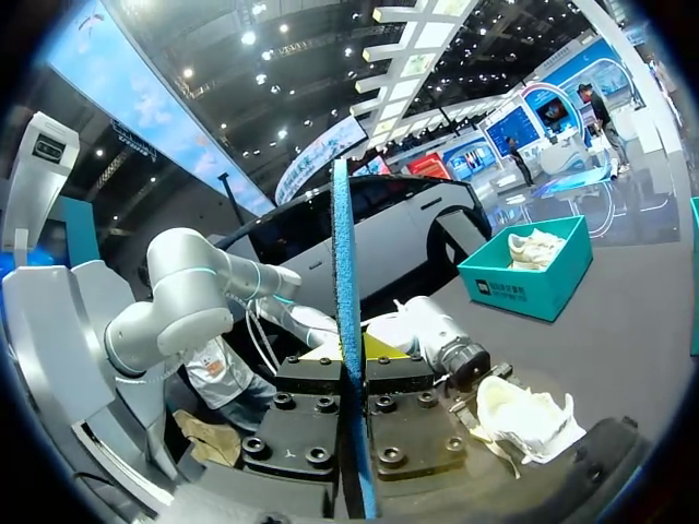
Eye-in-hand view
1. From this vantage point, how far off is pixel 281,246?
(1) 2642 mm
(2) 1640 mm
(1)
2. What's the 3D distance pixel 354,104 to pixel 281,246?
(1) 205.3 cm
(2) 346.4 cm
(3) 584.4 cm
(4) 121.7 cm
(3)
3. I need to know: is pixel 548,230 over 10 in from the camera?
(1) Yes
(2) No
(1)
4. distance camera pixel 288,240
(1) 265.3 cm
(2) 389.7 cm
(1)
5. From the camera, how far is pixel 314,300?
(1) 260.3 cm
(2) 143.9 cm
(1)
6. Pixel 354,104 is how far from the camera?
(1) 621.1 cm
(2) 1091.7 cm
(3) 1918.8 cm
(1)
